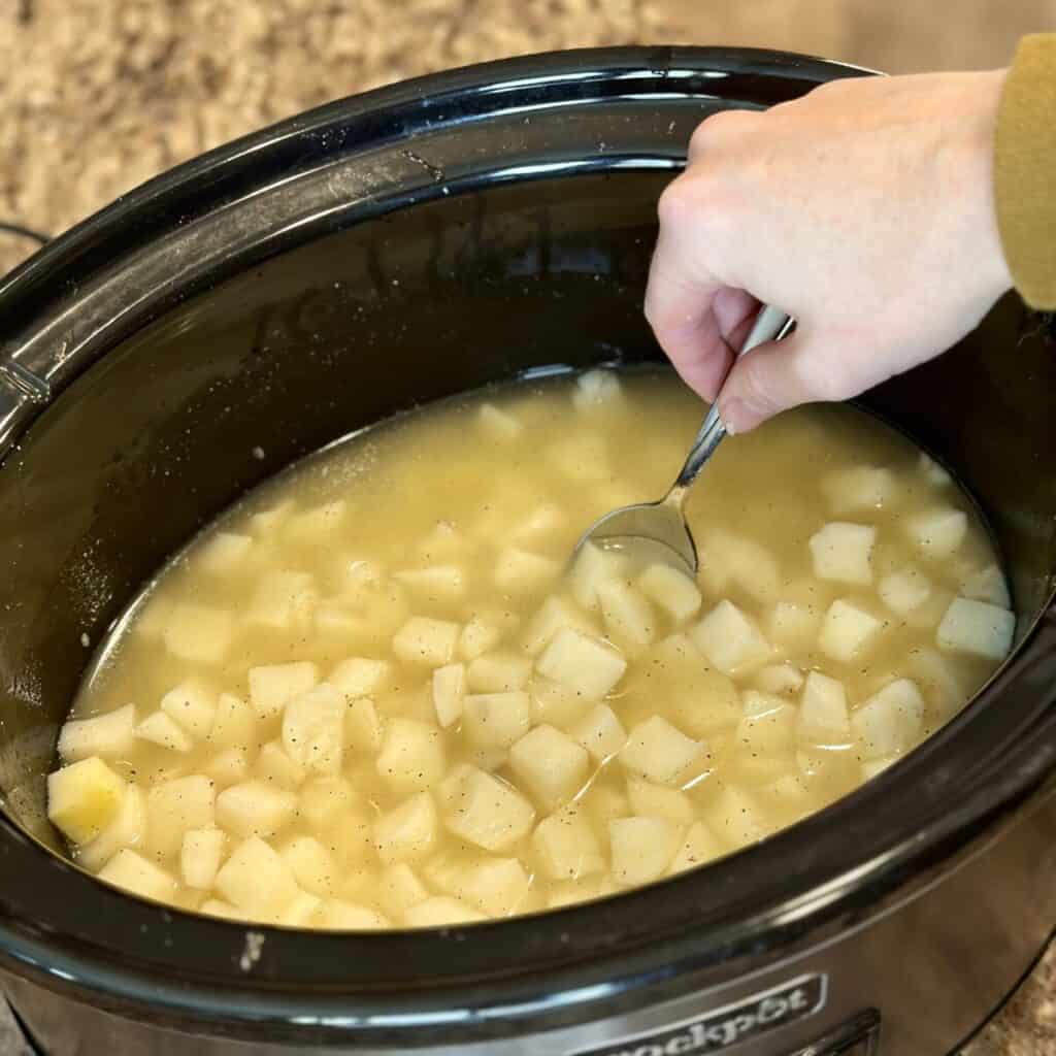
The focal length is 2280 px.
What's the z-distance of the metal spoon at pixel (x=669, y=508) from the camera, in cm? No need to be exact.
58 cm

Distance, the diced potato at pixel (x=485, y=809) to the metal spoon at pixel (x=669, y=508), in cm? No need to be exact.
10 cm

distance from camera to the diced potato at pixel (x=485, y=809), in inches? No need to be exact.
21 in

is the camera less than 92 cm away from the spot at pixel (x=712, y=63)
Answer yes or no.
Yes

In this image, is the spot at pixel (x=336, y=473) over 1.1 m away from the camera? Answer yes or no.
No

